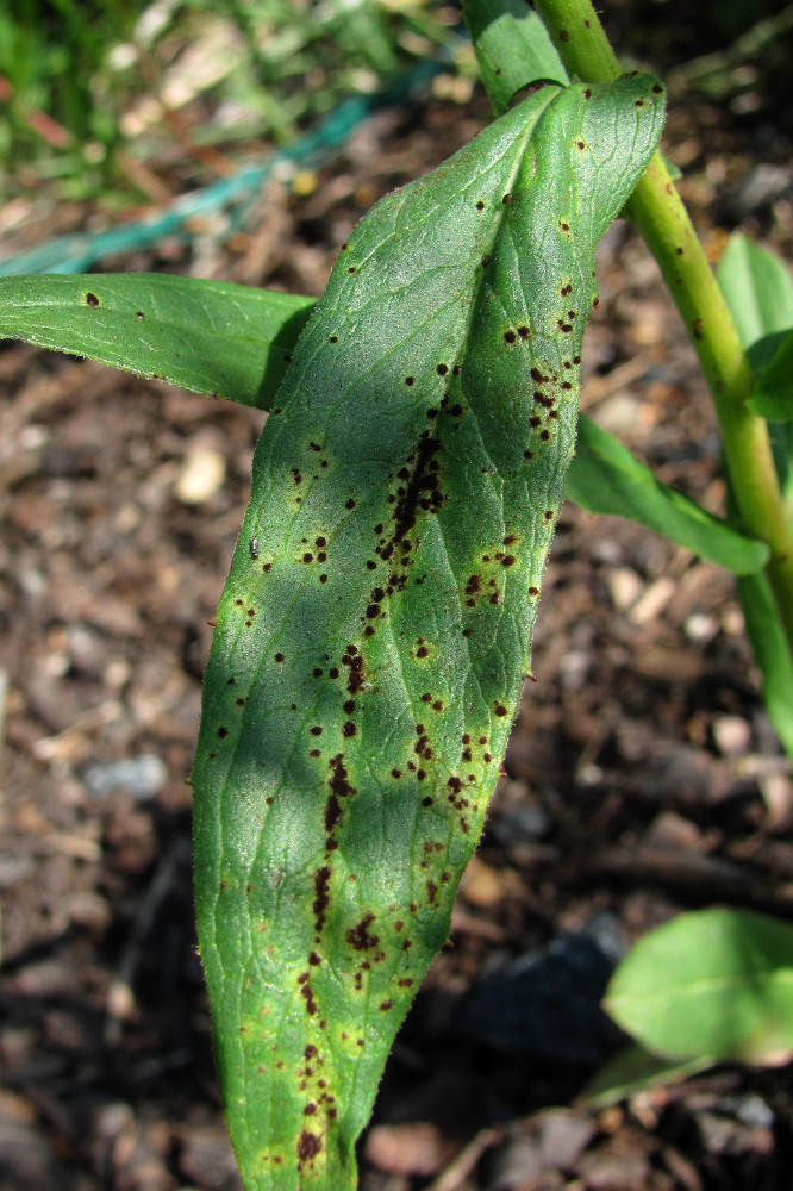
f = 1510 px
Q: Which one is closer to the lens, pixel (366, 867) or pixel (154, 548), in this image?
A: pixel (366, 867)
Q: what depth is the small stone at (127, 777) at
A: 343mm
Q: Give me the depth of pixel (143, 407).
A: 402mm
Q: Need depth of pixel (167, 365) from the camera.
A: 204mm
